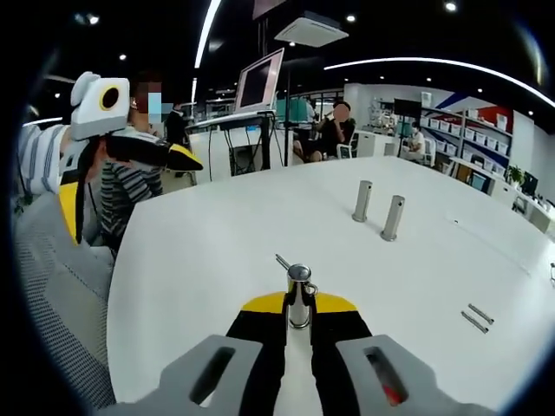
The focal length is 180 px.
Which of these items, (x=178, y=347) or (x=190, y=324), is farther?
(x=190, y=324)

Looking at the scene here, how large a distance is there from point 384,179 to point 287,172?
291mm

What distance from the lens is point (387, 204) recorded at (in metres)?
0.346

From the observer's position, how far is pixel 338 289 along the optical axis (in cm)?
17.0

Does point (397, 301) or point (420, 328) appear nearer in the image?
point (420, 328)

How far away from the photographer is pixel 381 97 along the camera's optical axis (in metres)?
4.384

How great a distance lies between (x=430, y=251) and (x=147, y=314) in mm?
365

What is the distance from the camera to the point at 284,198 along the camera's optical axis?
0.360m

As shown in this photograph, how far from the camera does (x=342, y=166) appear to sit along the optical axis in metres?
0.596

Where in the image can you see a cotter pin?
(282, 260)

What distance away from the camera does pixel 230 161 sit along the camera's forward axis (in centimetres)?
181.9

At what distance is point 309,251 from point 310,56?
1.994m

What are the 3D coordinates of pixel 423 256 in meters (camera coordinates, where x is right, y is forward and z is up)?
(0.187, 0.202, -0.062)

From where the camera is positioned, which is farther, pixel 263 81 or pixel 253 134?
pixel 253 134

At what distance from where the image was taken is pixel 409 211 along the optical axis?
317 millimetres

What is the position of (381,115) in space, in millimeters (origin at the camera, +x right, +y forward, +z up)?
(2276, 3686, 2395)

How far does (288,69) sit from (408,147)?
313.5 cm

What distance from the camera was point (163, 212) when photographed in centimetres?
30.6
